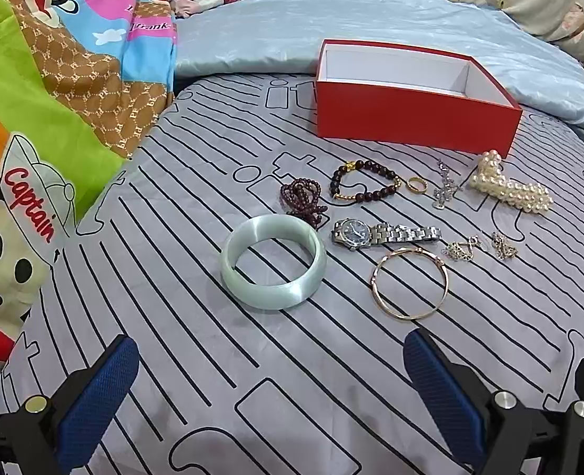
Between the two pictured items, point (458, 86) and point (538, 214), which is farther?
point (458, 86)

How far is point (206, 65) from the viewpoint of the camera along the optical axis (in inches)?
18.04

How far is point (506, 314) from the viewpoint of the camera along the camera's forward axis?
0.194m

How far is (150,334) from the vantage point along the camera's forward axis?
0.643ft

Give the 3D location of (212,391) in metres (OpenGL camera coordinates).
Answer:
(-0.046, -0.091, -0.172)

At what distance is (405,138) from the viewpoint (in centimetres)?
32.1

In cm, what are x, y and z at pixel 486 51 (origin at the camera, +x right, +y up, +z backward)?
(42.7, 39.4, -51.8)

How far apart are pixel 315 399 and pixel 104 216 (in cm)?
24.3

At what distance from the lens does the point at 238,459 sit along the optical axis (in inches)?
5.69

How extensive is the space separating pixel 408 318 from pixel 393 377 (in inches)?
1.66

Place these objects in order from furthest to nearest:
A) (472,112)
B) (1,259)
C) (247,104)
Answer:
1. (247,104)
2. (472,112)
3. (1,259)

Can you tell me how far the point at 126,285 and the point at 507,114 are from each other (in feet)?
1.298

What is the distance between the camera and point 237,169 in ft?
0.996

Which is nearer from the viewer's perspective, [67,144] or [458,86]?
[67,144]

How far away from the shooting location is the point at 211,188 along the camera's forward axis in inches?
11.29

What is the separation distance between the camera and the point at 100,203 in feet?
0.921

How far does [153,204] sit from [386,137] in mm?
245

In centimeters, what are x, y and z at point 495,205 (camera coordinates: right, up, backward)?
(19.4, 3.0, -26.3)

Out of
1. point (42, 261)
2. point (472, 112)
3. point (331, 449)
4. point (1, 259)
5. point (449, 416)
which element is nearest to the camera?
point (449, 416)

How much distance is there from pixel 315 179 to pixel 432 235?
0.115 metres

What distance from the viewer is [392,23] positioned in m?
0.614

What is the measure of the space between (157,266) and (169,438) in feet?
0.424
